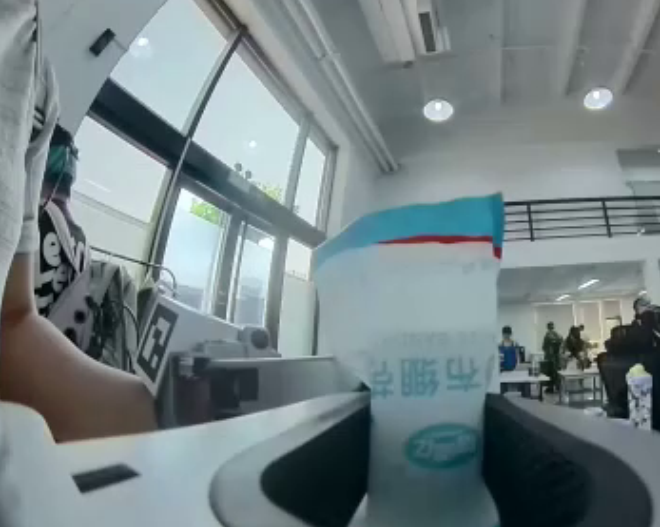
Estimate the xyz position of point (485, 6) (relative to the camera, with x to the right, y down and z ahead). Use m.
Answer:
(2.070, -4.118, 3.100)

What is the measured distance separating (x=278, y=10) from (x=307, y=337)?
445.9 centimetres

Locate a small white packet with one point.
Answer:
(417, 328)

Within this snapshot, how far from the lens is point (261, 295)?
3717mm

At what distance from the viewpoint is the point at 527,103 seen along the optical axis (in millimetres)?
4616

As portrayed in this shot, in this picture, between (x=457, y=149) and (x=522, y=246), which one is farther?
(x=457, y=149)

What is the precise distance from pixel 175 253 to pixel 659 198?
7498 mm

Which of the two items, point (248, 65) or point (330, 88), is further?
point (330, 88)

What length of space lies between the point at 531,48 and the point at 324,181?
14.813 ft

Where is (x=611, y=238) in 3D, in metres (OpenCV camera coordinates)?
(4.646, -0.418, 3.263)

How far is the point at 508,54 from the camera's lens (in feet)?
12.43

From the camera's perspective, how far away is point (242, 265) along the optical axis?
11.359 ft

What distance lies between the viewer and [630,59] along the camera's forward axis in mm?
2615

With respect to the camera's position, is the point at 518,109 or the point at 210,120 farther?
the point at 518,109

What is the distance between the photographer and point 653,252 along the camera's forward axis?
2789 millimetres

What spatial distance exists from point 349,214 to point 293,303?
179.4cm

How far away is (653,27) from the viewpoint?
1910 millimetres

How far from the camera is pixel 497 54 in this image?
12.292ft
